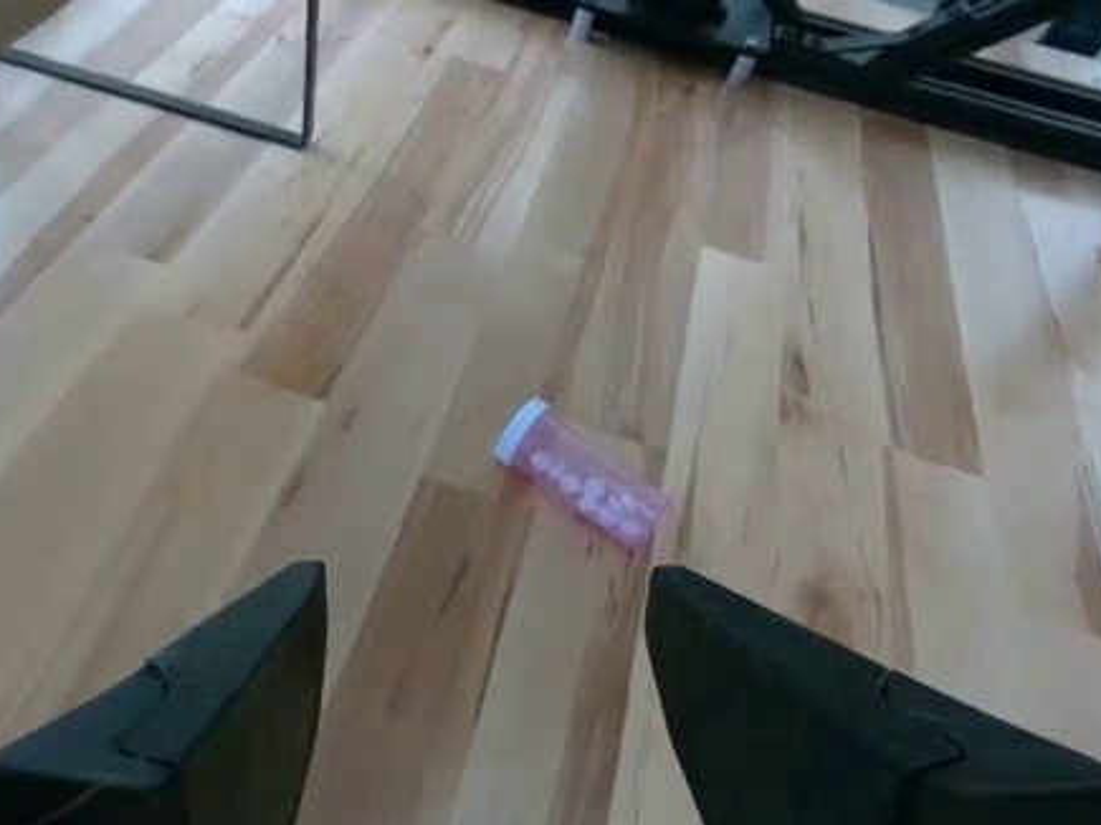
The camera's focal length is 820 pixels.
Query: In the real world, how wide is the pink pill bottle in millimeters? No need to be exact.
Result: 22 mm.
Query: Can you estimate how long the pink pill bottle is in millimeters? No need to be exact.
Result: 64 mm.
Query: Please tell me the depth of the pink pill bottle as seen from the camera. (Unit: millimeters) No need to be exact.
Result: 298 mm.
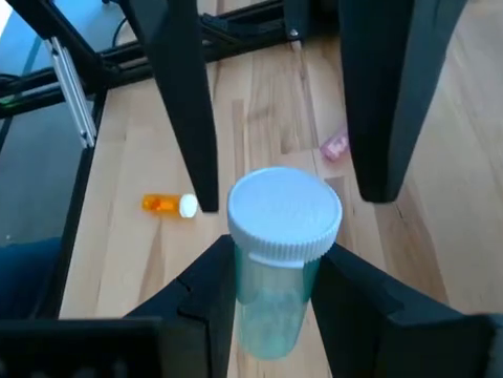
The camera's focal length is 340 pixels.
Query: In the real world, how wide is the cap at x=283, y=206 in millimeters? No need to be exact.
Result: 27 mm.
Query: Please tell me the depth of the cap at x=283, y=206 as seen from the camera. (Unit: millimeters) No need to be exact.
Result: 83 mm.
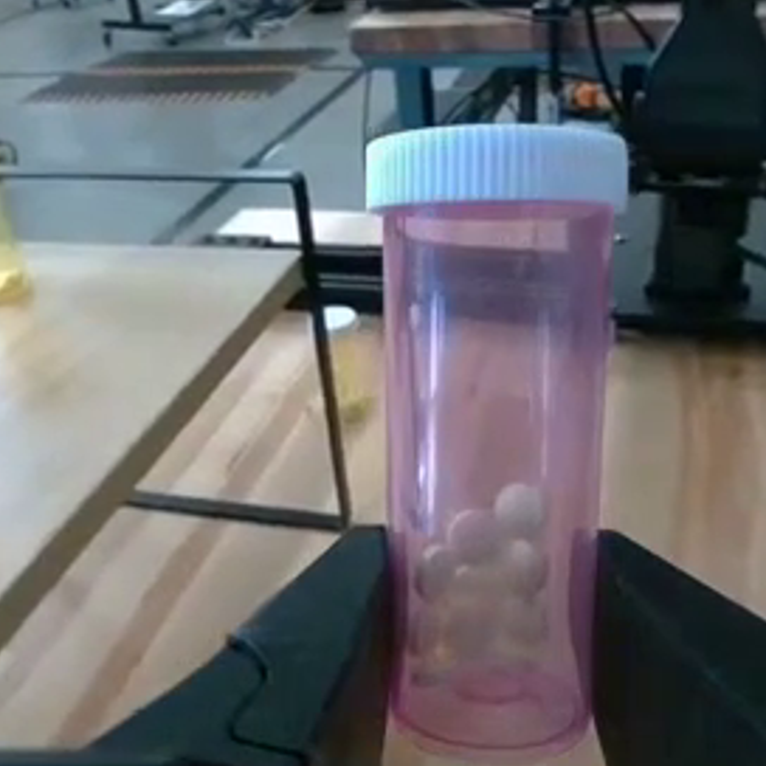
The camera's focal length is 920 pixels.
Query: In the real world, how wide is the pink bottle at x=497, y=195 in millimeters? No need to be exact.
Result: 22 mm.
Query: Please tell me the depth of the pink bottle at x=497, y=195 as seen from the camera. (Unit: millimeters) No need to be exact.
Result: 87 mm.
